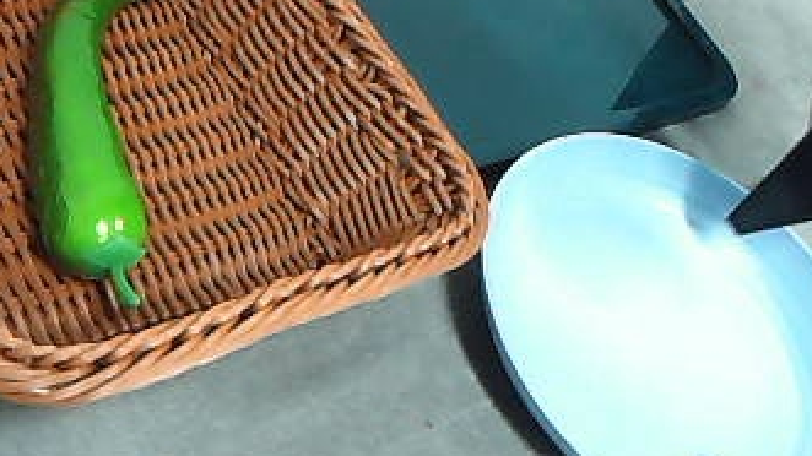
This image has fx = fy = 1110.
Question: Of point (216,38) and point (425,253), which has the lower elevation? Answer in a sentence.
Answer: It's point (216,38).

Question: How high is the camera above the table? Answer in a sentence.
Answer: The camera is at 12.8 inches.

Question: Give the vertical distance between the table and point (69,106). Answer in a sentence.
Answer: Its height is 1.6 inches.

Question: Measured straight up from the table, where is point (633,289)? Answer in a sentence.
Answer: Its height is 0.0 inches.

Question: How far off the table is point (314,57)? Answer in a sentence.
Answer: Its height is 1.8 inches.

